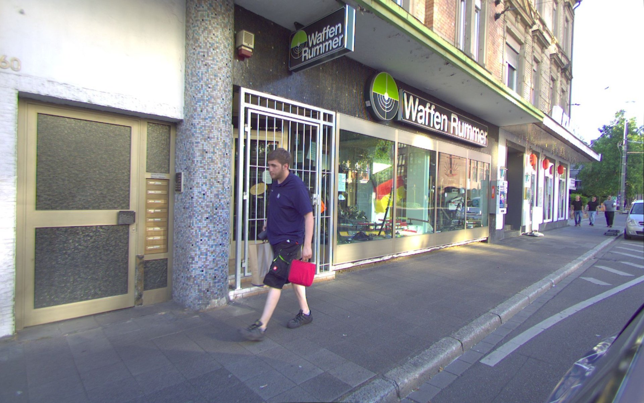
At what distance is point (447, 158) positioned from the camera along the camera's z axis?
10.8 meters

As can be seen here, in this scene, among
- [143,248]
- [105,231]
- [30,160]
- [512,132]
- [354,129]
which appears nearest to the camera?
[30,160]

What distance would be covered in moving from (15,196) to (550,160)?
1862 cm

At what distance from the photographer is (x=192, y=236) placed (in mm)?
3960

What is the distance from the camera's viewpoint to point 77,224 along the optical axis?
11.1ft

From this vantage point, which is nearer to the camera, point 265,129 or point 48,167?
point 48,167

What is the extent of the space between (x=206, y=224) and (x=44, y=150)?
1739 millimetres

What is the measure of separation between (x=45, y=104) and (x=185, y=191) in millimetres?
1582

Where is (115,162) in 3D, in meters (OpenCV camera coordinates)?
(-2.31, -0.39, 3.80)

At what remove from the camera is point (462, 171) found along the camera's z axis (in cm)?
1108

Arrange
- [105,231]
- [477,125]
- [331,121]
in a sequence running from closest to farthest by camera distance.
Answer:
[105,231] → [331,121] → [477,125]

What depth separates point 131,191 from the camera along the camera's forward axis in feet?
12.9

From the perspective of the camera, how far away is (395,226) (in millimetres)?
6783

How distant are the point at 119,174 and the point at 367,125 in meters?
4.05

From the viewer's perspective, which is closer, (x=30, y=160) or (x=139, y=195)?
(x=30, y=160)

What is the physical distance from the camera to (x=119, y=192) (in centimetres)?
387

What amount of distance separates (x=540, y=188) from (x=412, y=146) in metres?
9.79

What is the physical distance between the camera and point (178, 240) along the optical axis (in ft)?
13.9

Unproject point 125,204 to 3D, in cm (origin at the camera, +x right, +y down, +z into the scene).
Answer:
(-223, 7, 388)

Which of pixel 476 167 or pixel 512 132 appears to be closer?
pixel 476 167

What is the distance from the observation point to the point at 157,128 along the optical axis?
412 cm

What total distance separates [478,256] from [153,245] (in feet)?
22.8

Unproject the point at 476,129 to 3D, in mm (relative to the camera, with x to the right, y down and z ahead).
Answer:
(4285, -1767, 8967)
